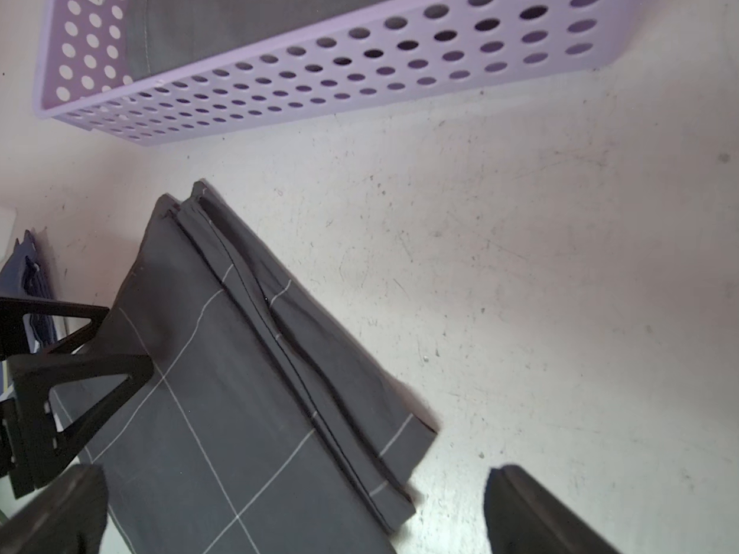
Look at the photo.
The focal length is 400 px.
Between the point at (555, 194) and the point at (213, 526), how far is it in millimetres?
approximately 259mm

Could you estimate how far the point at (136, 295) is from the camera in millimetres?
approximately 287mm

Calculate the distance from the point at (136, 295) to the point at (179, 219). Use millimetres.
approximately 69mm

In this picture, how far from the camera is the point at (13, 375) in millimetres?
approximately 177mm

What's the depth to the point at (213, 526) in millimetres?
approximately 240mm

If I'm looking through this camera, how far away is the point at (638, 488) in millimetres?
approximately 175mm

